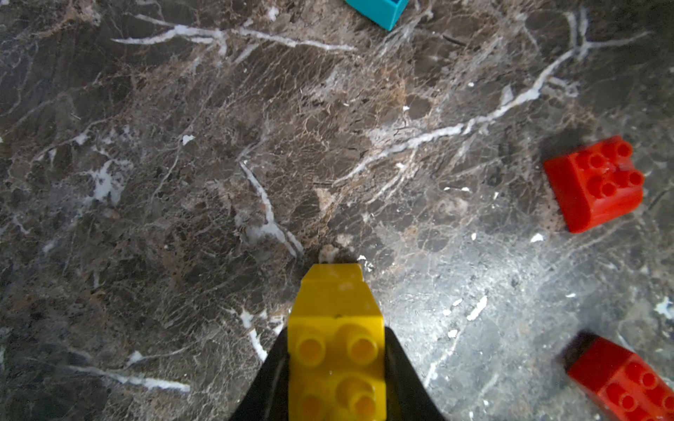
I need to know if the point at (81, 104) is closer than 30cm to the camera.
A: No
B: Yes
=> B: Yes
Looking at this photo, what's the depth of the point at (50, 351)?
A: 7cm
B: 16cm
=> B: 16cm
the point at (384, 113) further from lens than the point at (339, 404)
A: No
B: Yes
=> B: Yes
